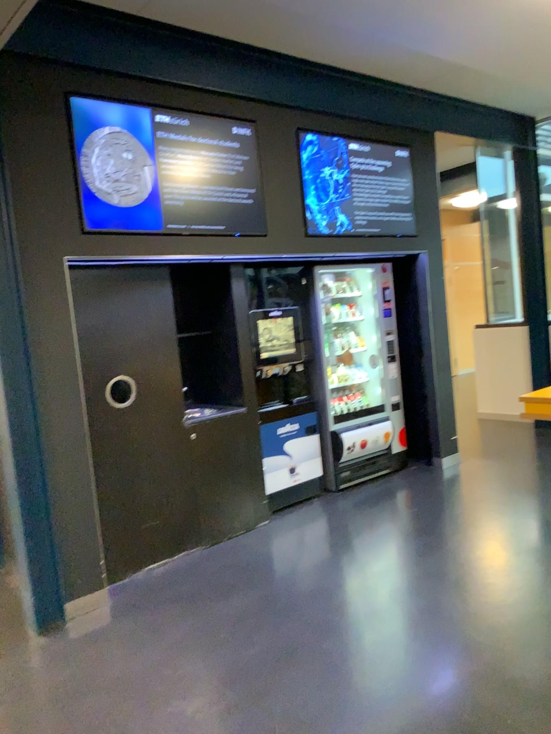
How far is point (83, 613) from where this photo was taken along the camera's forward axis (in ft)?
10.3

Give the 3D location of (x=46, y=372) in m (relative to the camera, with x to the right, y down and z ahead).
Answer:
(-1.16, 0.07, 3.10)

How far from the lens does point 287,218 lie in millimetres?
4164

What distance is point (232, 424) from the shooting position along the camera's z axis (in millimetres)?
4137

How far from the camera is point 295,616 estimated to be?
9.68 feet

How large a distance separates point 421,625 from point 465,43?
3.40 m

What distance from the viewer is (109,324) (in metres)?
3.56

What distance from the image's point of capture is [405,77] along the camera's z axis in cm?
451

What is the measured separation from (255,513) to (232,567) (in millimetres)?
692

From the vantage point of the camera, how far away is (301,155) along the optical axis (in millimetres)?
4277

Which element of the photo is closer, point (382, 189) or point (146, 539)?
point (146, 539)

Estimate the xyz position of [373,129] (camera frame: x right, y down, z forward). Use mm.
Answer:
(759, -1768, 4684)

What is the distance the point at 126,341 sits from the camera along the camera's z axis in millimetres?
3635

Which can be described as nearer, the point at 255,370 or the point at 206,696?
the point at 206,696

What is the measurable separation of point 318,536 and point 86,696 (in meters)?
1.88

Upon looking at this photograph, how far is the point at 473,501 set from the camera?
434cm

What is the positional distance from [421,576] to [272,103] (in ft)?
10.3

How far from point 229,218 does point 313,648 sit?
252cm

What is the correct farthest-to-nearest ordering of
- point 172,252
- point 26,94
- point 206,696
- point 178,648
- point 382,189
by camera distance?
point 382,189
point 172,252
point 26,94
point 178,648
point 206,696

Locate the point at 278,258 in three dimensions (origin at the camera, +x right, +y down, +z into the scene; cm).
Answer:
(3, -69, 414)

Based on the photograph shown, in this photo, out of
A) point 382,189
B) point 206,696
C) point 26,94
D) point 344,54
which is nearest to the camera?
point 206,696

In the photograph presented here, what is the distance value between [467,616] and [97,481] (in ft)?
6.84

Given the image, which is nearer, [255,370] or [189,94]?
[189,94]
